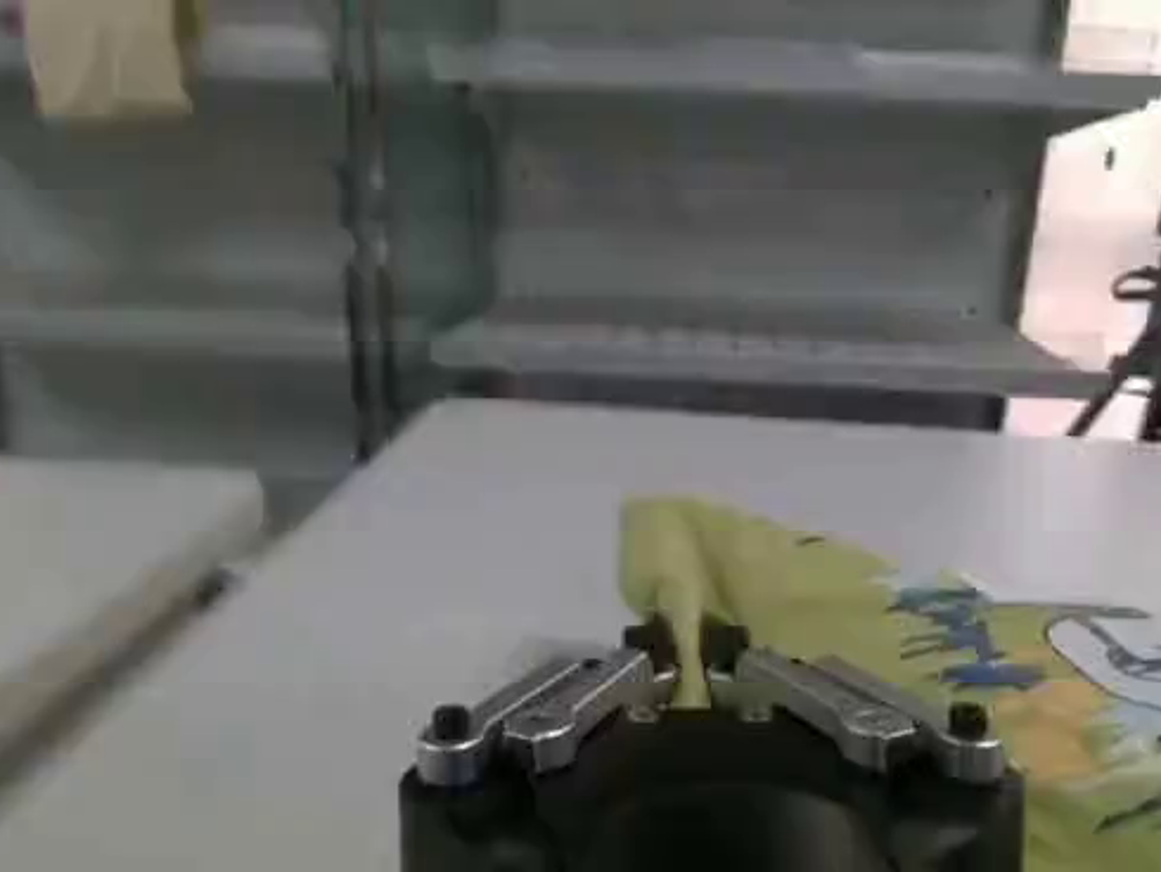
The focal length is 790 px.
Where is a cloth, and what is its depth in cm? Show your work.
Position in the image: (105, 43)
Edges: (29, 60), (183, 60)
Apparent size = 183 − 29 = 154 px
True size ≈ 19.0 cm
Depth = focal length × true size ÷ apparent size = 790 × 19.0 ÷ 154 = 97.5 cm
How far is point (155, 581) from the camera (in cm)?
33.2
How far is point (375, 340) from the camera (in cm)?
94.9
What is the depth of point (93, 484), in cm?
41.0
